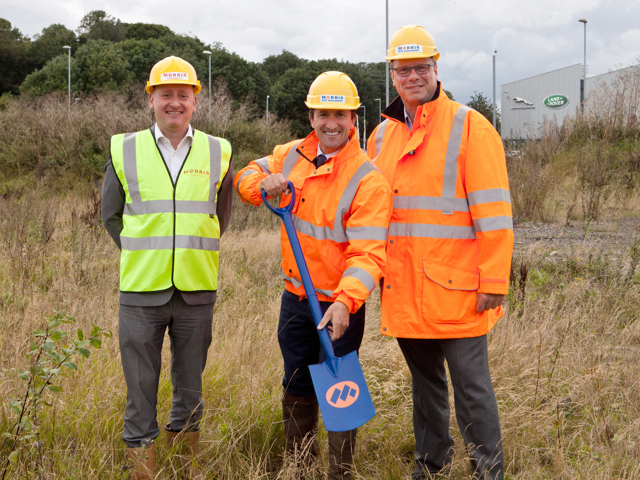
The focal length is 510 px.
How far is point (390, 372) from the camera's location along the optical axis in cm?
382

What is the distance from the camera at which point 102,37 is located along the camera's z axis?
54.4m

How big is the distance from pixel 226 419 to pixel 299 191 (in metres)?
1.45

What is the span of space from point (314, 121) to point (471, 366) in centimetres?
145

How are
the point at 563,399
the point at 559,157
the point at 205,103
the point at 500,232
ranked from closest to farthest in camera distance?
the point at 500,232 < the point at 563,399 < the point at 559,157 < the point at 205,103

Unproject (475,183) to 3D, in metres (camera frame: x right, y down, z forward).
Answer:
(0.74, -0.27, 2.43)

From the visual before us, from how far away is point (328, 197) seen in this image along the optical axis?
2512mm

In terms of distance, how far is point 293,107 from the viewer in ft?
170

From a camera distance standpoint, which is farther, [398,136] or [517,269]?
[517,269]

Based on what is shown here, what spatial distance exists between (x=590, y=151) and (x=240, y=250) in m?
10.0

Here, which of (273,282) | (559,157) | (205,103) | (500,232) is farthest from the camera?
(205,103)

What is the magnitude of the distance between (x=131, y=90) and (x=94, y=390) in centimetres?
2820

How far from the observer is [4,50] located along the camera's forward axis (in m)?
42.1

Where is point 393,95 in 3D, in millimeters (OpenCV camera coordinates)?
(5316, -10484, 36931)

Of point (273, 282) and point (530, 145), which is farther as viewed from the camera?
point (530, 145)

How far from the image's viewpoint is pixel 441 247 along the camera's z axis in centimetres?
249

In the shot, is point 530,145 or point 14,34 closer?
point 530,145

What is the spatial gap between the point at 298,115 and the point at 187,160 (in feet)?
165

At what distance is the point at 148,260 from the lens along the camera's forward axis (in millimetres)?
2529

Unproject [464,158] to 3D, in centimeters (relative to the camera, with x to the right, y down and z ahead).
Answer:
(71, -40, 250)

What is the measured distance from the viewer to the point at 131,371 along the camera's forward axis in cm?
253

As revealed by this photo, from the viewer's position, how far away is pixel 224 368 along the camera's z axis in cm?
346

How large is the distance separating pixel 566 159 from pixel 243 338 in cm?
1164
